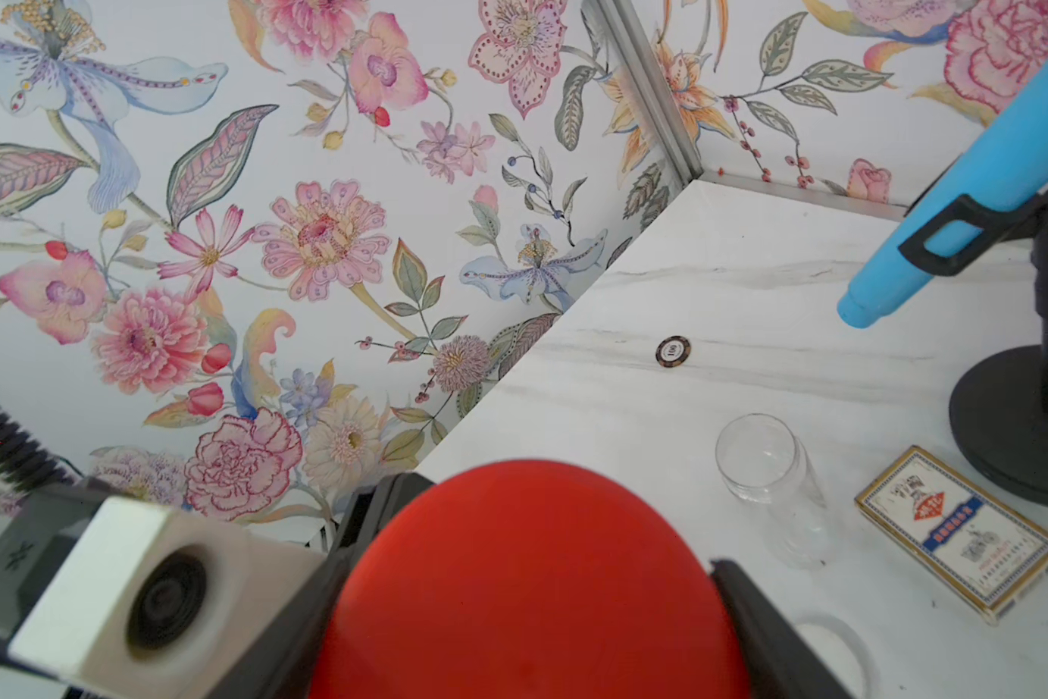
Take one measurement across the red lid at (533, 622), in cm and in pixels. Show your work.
Physical span ~ 6.1 cm
Edges: (331, 622), (729, 622)
Span in the image = 729 - 331 = 398 px
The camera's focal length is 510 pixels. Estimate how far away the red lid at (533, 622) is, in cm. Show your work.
Depth = focal length * physical span / span in the image = 510 * 6.1 / 398 = 7.8 cm
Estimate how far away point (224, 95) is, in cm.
54.4
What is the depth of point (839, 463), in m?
0.409
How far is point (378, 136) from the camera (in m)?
0.623
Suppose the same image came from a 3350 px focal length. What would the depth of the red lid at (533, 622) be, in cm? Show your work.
Depth = focal length * physical span / span in the image = 3350 * 6.1 / 398 = 51.3 cm
